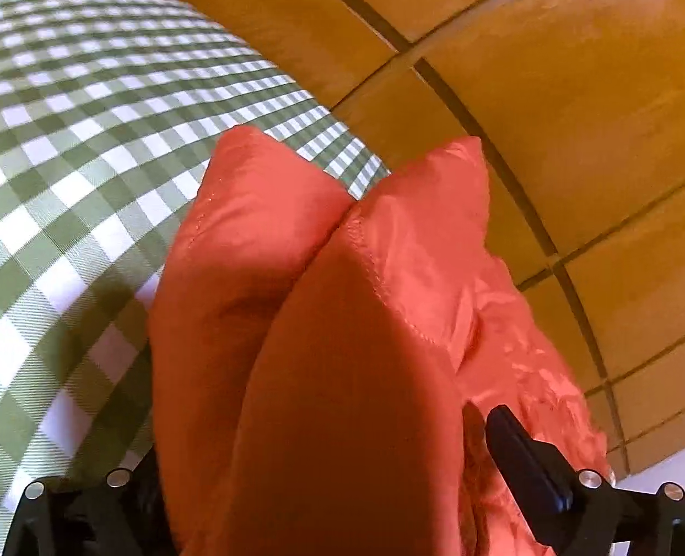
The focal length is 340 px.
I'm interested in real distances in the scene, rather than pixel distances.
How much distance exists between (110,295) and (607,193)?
1.954ft

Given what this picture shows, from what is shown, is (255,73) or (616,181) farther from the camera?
(616,181)

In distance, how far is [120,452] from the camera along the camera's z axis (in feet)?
0.269

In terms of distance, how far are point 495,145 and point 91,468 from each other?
20.04 inches

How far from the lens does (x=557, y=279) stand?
19.59 inches

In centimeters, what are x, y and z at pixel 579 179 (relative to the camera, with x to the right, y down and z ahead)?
(35.0, -16.0, 40.1)

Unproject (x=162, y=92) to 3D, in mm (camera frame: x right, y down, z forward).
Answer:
(-128, -137, 190)

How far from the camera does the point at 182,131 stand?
186 millimetres

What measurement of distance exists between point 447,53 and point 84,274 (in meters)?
0.451

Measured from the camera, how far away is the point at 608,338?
20.95 inches

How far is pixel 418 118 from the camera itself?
0.414m

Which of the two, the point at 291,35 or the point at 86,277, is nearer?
the point at 86,277

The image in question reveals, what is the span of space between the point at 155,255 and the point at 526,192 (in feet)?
1.573

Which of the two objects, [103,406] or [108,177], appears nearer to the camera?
[103,406]

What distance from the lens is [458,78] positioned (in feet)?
1.221

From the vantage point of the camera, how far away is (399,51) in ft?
1.204

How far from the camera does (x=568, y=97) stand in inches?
13.47

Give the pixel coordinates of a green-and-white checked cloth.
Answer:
(25,180)
